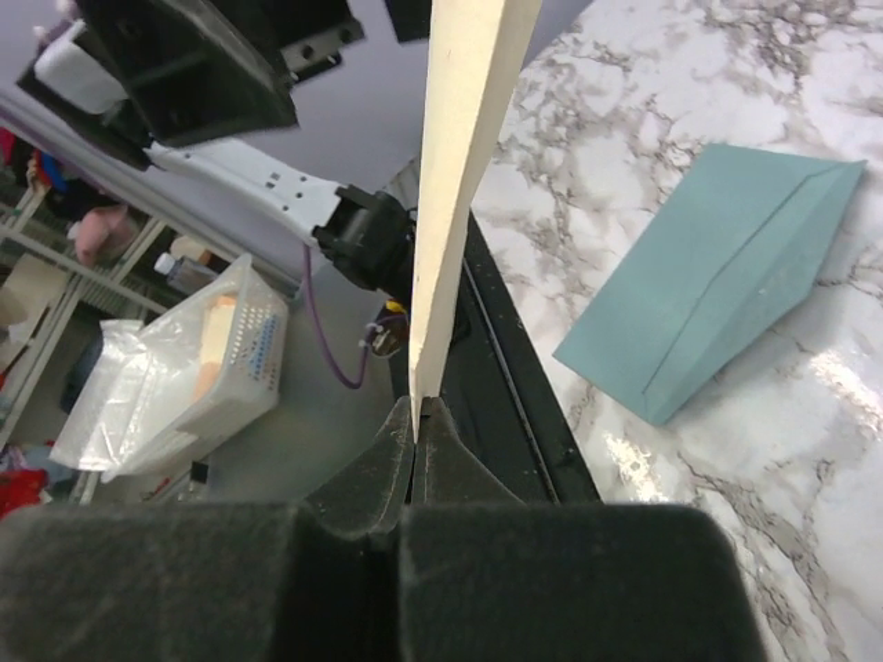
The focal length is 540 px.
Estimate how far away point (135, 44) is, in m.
0.184
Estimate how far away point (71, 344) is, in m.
2.645
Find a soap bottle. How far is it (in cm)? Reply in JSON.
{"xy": [185, 275], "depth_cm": 90.1}
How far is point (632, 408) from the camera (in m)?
0.385
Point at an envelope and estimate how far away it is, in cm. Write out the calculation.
Location: (731, 251)
Endpoints: (622, 403), (803, 158)
Size in the image = sqrt((803 - 622)^2 + (403 - 158)^2) = 305 px
Real size ≈ 21.8 cm
Distance from the camera = focal length * real size / size in the image = 540 * 21.8 / 305 = 38.6 cm
